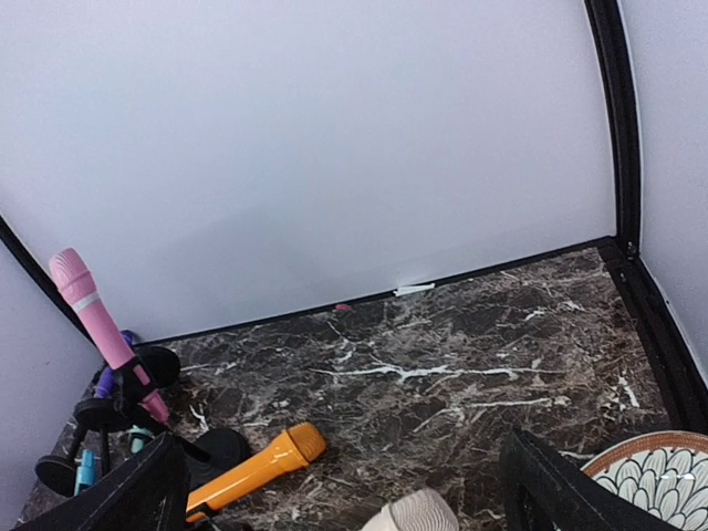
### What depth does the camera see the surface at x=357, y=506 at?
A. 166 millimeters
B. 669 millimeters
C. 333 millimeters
C

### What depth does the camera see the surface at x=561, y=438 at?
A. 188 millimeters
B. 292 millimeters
B

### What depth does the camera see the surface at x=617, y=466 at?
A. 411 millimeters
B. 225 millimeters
B

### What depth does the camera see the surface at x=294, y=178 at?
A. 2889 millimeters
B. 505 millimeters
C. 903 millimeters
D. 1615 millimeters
B

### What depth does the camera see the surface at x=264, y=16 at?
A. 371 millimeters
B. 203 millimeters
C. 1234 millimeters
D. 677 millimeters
A

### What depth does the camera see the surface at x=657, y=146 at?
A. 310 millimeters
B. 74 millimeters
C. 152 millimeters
A

